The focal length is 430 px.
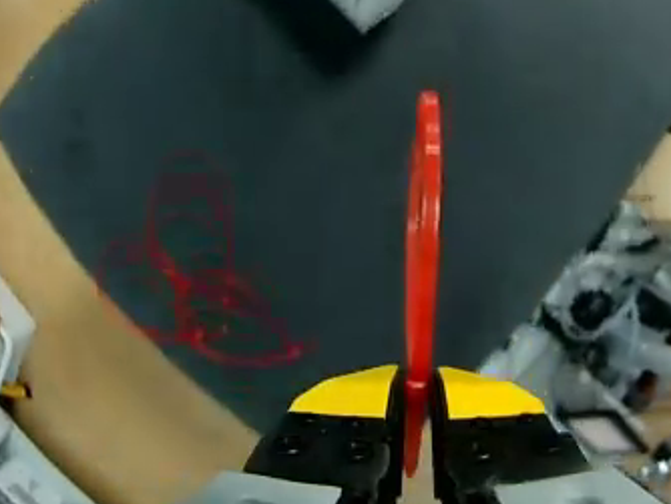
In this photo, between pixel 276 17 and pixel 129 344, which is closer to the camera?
pixel 276 17

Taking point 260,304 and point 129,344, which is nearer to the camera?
point 260,304

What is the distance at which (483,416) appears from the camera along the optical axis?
78 millimetres

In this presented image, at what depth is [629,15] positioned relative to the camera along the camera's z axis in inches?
18.01

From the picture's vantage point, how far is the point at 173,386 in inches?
51.98

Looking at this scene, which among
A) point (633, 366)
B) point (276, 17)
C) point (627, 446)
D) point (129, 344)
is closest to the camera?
point (276, 17)

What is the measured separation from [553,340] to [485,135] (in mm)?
952

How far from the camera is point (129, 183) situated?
44.5 centimetres

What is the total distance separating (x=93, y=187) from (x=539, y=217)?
1.772 feet

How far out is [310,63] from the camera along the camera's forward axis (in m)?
0.443

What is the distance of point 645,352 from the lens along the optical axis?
3.225 ft

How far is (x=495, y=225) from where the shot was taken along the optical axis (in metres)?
0.476

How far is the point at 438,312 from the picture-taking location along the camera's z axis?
0.480m

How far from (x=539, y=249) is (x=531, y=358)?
0.838 metres

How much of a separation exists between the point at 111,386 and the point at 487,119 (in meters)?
1.441

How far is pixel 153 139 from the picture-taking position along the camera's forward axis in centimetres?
44.2

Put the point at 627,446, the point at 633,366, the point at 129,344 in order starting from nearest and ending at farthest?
the point at 627,446, the point at 633,366, the point at 129,344

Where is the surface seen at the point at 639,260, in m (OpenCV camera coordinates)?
(0.915, 0.056, 1.064)

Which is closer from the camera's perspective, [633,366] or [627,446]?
[627,446]

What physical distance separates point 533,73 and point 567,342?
0.965m

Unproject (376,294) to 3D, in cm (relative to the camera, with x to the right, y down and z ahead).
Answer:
(4.5, 4.8, 47.7)

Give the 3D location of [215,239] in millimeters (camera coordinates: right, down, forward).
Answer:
(-132, -10, 459)

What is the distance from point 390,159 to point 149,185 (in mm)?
276
